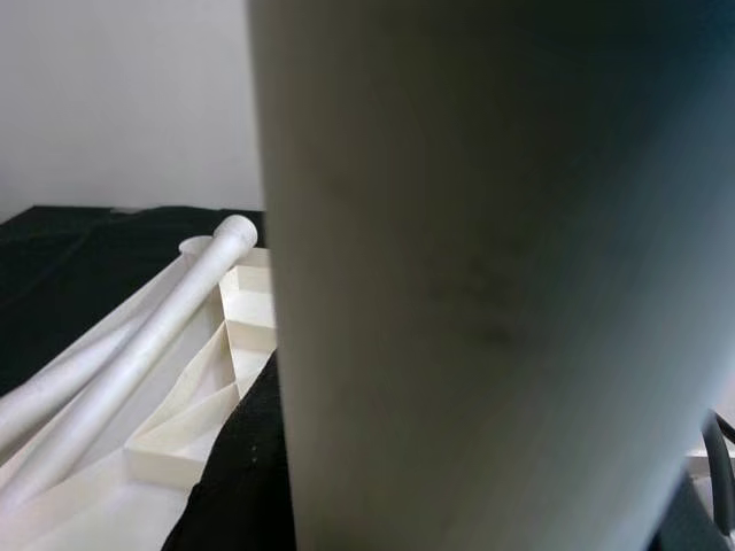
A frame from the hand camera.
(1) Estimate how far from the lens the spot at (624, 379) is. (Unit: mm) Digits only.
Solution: 54
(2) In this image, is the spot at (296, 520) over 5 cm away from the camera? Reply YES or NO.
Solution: YES
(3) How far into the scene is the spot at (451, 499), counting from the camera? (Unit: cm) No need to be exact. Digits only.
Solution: 6
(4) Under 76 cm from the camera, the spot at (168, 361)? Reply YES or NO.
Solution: YES
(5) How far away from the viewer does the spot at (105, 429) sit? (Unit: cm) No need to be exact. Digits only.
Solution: 32
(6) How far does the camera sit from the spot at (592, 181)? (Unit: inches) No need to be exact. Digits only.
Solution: 2
